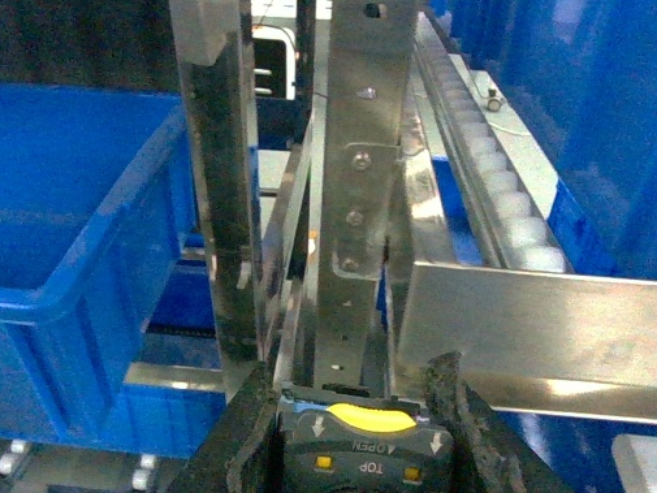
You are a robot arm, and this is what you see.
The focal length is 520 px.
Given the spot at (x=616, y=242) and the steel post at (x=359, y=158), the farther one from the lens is the steel post at (x=359, y=158).
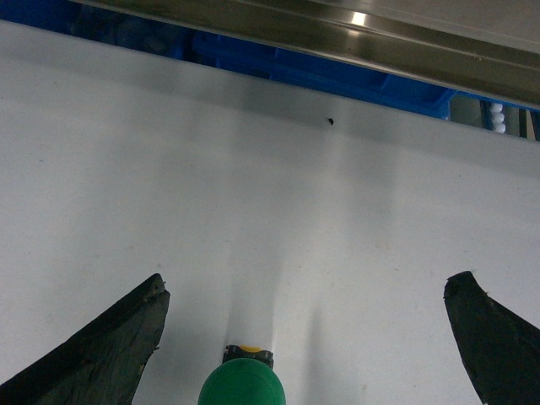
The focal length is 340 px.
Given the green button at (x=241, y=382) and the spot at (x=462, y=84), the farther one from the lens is the spot at (x=462, y=84).
